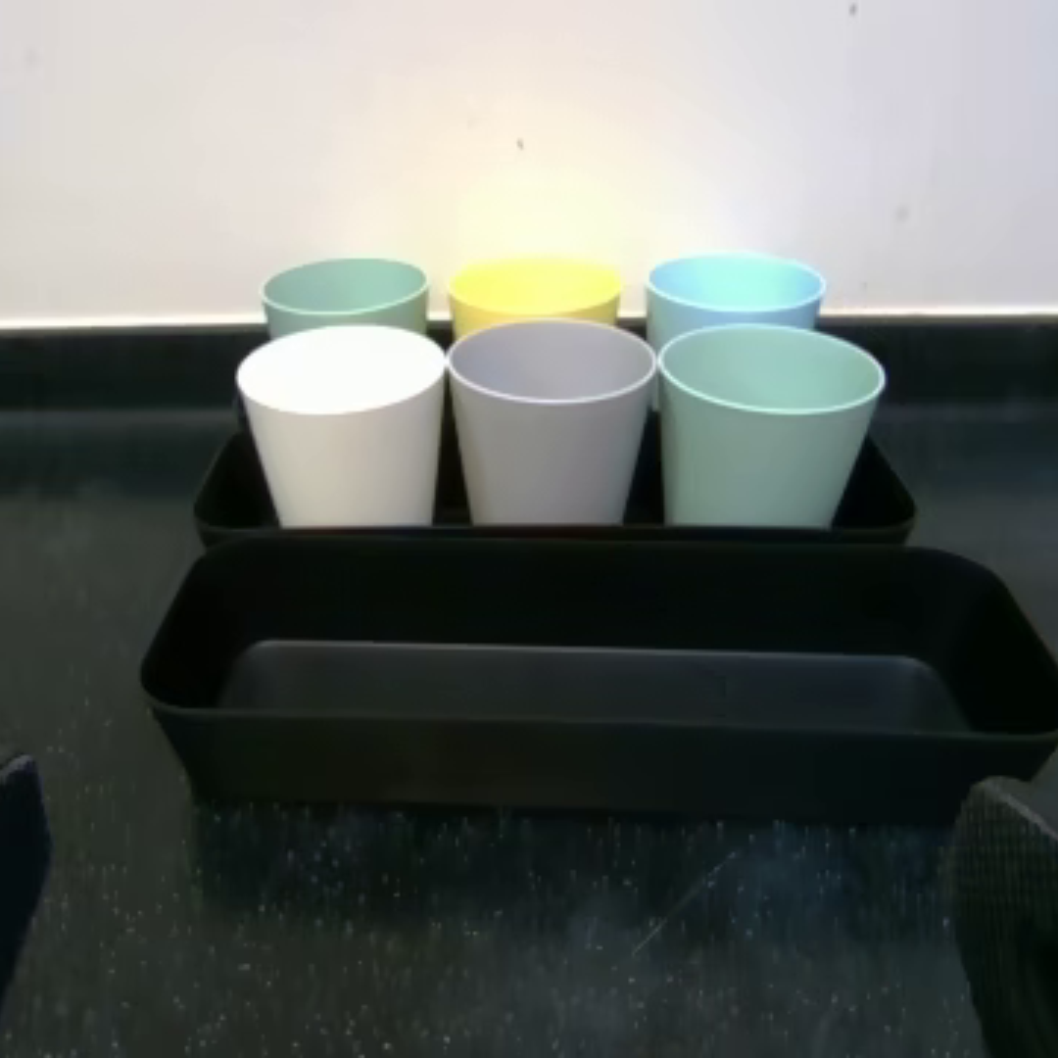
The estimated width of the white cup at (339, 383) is 6.6 cm.
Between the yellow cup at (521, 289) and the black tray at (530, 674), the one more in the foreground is the black tray.
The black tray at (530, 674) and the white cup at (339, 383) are 13.1 cm apart.
